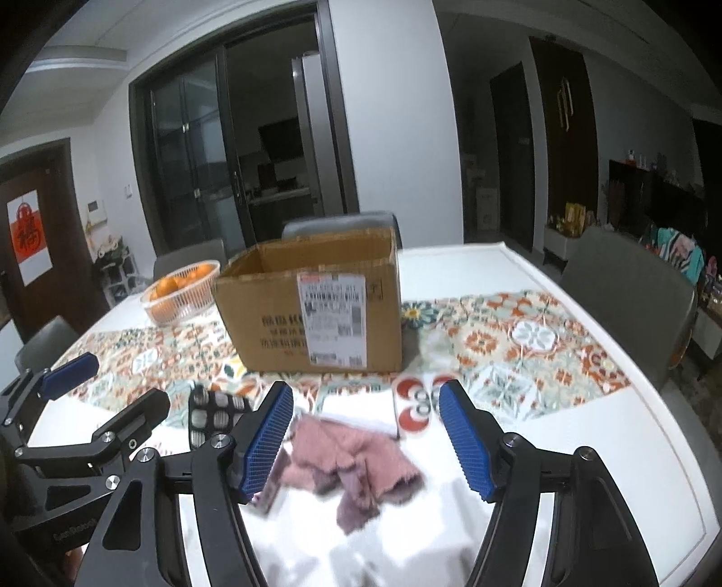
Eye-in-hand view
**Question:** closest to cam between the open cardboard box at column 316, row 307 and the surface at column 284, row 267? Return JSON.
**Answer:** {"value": "open cardboard box at column 316, row 307"}

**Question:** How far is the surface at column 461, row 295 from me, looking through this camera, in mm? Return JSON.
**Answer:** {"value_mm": 495}

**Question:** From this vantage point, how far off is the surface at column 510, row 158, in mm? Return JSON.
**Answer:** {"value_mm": 2549}

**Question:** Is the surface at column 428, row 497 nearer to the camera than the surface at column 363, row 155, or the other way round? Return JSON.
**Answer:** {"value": "surface at column 428, row 497"}

